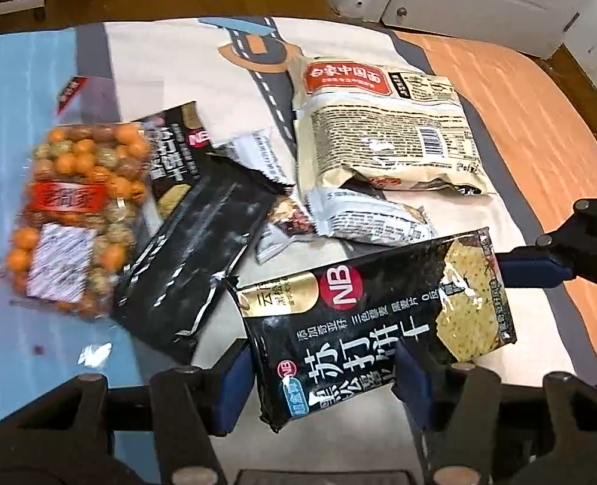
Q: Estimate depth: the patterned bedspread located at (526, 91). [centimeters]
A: 50.0 cm
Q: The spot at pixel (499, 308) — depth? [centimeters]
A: 18.3 cm
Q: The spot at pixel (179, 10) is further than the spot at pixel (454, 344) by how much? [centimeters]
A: 94.4 cm
